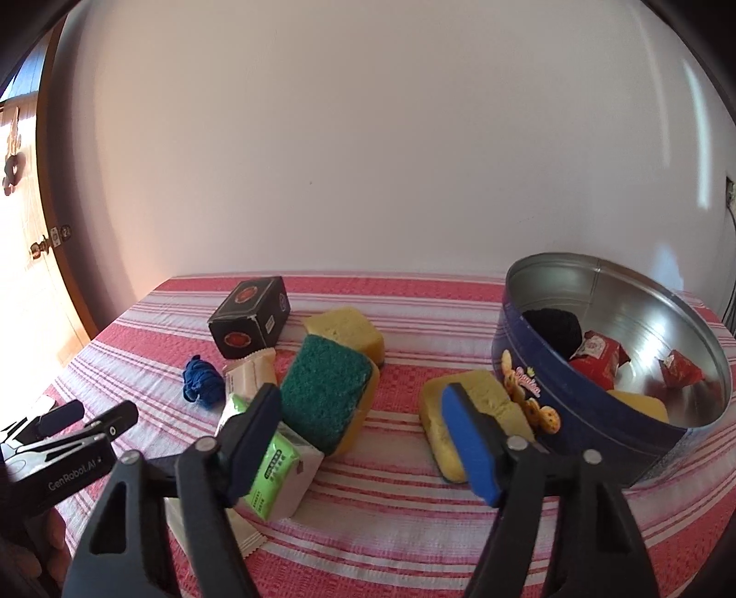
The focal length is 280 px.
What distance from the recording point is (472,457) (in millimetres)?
76

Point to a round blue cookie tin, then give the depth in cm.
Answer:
(593, 414), 10.6 cm

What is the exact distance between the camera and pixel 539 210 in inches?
12.46

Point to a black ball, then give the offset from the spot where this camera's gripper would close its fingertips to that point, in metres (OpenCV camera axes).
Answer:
[554,329], offset (0.163, -0.024, 0.067)

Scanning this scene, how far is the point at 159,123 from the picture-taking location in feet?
1.089

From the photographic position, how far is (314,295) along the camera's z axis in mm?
364

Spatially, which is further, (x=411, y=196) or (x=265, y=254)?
(x=265, y=254)

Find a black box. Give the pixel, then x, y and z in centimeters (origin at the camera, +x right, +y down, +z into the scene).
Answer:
(250, 322), at (-9.7, 0.7, 23.6)

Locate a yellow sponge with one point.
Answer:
(641, 405)

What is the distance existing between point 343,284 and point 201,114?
38.1cm

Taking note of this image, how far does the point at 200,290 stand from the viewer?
0.427 m

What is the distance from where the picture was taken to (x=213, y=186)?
393 mm

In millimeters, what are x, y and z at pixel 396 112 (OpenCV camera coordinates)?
(47, -260, 291)

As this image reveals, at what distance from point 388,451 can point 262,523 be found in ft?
0.307

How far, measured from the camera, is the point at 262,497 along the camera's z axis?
0.116m

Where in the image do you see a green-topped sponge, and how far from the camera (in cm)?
(326, 391), 16.1 cm

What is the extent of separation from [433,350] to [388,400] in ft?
0.236

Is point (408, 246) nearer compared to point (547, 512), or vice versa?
point (547, 512)

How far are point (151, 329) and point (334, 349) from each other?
0.331m

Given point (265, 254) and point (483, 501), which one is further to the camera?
point (265, 254)

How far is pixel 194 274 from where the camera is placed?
0.501 metres

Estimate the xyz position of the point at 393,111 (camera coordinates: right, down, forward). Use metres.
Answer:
(0.043, -0.261, 0.291)
